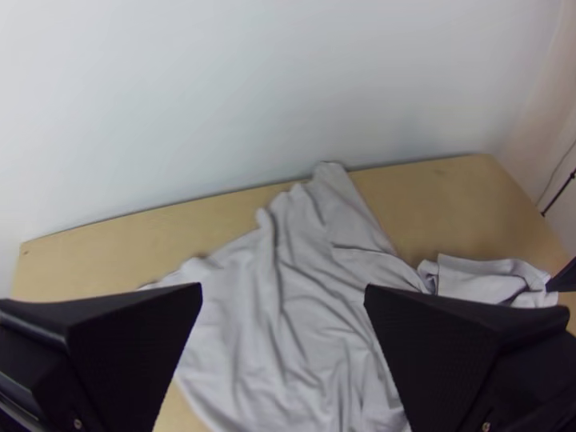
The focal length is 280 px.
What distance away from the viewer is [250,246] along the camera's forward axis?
15.82 inches

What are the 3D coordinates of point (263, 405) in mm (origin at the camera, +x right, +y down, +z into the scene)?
(-27, 215, 259)

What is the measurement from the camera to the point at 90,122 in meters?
0.28

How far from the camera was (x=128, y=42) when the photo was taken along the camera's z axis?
0.23 meters

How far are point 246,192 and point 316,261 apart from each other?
172 millimetres

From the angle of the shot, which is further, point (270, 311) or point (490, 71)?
point (490, 71)

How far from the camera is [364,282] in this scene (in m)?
0.38

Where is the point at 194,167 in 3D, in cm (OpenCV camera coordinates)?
(-15.1, -7.8, 42.4)

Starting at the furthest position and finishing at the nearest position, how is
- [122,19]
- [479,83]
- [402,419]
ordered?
[479,83] → [402,419] → [122,19]

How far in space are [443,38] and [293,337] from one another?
1.856ft

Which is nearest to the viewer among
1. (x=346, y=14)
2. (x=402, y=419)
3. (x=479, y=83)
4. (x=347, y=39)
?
(x=402, y=419)

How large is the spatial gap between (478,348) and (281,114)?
420mm

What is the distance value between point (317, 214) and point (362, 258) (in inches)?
4.09

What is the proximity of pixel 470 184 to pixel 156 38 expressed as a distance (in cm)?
69.0

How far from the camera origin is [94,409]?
0.123ft

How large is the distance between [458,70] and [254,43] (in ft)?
1.47

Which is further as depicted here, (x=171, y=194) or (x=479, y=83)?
(x=479, y=83)

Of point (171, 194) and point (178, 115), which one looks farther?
point (171, 194)

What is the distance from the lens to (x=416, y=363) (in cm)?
6.4

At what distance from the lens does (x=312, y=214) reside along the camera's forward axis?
453mm

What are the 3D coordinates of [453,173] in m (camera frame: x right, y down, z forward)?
(0.405, -0.106, 0.587)

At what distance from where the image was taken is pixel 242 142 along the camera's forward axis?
425mm

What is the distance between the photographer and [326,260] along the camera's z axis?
15.78 inches
